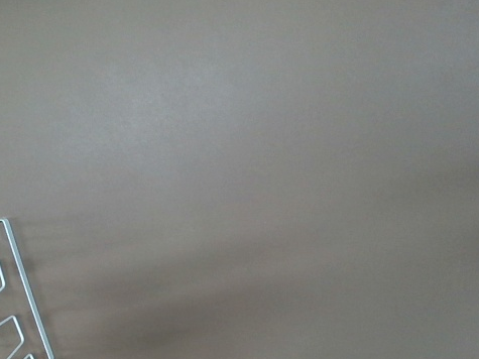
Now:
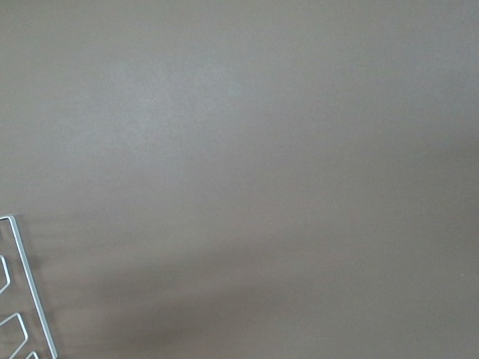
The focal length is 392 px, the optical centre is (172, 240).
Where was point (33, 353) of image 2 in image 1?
[29, 355]
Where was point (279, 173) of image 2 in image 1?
[273, 172]
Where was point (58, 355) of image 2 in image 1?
[55, 357]
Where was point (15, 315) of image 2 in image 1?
[11, 317]
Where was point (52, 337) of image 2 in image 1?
[49, 339]
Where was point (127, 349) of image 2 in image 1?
[123, 350]
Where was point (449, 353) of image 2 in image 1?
[446, 349]
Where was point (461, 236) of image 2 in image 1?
[456, 232]
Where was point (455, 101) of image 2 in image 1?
[447, 97]
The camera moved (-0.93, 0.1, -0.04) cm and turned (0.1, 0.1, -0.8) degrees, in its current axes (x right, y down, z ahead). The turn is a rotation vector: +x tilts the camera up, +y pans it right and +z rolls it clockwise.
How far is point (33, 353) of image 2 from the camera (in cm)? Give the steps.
Match in image 1: (29, 355)
Lens distortion: small
With the camera's turn undone = (29, 355) rotated by (-0.1, -0.1, 0.8) degrees = (27, 354)
Parallax in x = 27 - 33 = -6 px, too small to triangulate
Estimated depth ≈ 58.4 cm
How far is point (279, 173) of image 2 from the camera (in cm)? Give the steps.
Match in image 1: (273, 172)
Lens distortion: small
With the camera's turn undone = (273, 172) rotated by (-0.1, -0.1, 0.8) degrees = (273, 174)
Parallax in x = 273 - 279 = -6 px, too small to triangulate
Estimated depth ≈ 54.6 cm
